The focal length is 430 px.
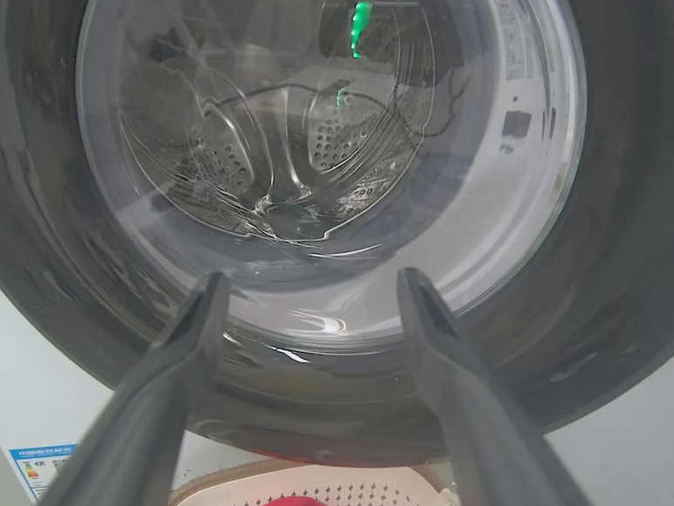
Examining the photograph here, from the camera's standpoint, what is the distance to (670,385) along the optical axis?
786mm

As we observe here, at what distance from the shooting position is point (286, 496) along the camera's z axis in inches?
18.11

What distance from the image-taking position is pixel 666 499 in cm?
59.2

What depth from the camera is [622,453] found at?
2.149ft

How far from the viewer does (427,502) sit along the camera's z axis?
438 millimetres

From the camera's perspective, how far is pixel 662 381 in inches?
31.32

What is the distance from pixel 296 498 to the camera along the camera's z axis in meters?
0.461

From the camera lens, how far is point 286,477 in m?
0.450

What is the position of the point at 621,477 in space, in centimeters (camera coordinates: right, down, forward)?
(41.8, 33.1, 61.9)

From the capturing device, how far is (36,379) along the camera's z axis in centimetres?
38.9

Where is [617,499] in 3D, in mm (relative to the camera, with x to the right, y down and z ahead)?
(394, 347, 590)
